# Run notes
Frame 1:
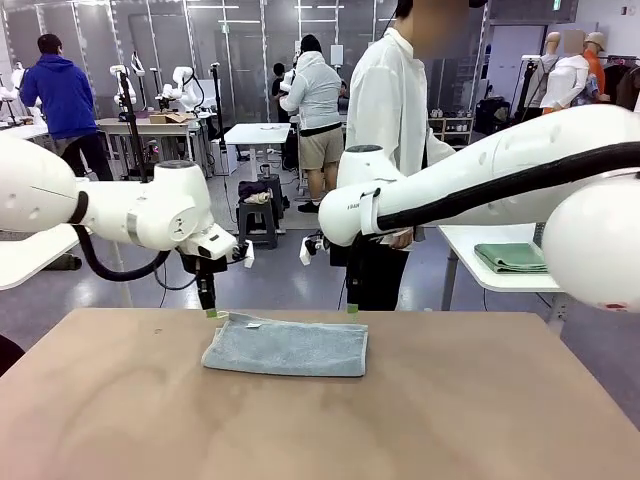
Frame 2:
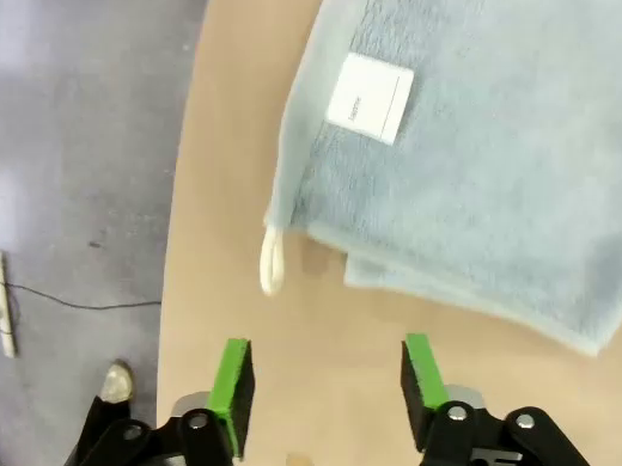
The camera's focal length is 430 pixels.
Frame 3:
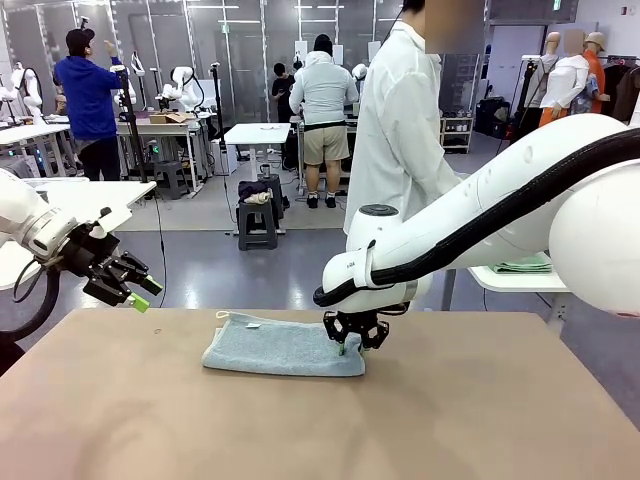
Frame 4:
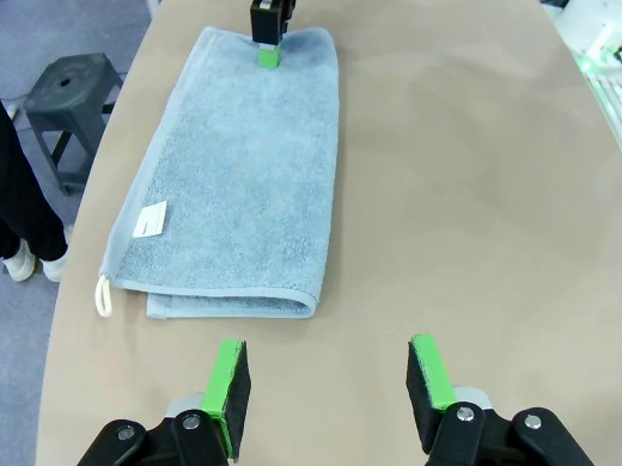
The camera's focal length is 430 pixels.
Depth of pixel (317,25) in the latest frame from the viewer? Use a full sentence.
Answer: Pixel (317,25) in the latest frame lies at roughly 20.3 in from the camera.
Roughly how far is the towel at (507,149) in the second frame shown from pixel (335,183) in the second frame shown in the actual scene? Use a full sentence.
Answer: Pixel (335,183) in the second frame shown lies at a distance from the towel at (507,149) in the second frame shown of about 3.2 in.
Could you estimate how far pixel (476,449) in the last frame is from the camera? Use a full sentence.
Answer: The depth of pixel (476,449) in the last frame is 3.3 in.
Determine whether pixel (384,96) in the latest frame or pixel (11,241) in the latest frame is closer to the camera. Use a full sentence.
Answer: Of pixel (384,96) in the latest frame and pixel (11,241) in the latest frame, the one in front from the camera's view is pixel (384,96) in the latest frame.
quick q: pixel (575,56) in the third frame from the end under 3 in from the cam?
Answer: No.
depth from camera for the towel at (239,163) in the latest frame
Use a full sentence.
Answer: Seen from the camera, the towel at (239,163) in the latest frame lies at a depth of 15.9 in.
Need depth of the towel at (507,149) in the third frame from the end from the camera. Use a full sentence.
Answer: The z-distance from the camera to the towel at (507,149) in the third frame from the end is 7.0 in.
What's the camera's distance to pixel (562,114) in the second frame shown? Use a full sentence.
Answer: Pixel (562,114) in the second frame shown lies at roughly 6.6 in from the camera.
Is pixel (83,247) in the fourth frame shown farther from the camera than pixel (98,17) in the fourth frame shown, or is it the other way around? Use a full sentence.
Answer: Of pixel (83,247) in the fourth frame shown and pixel (98,17) in the fourth frame shown, the one with the larger depth is pixel (98,17) in the fourth frame shown.
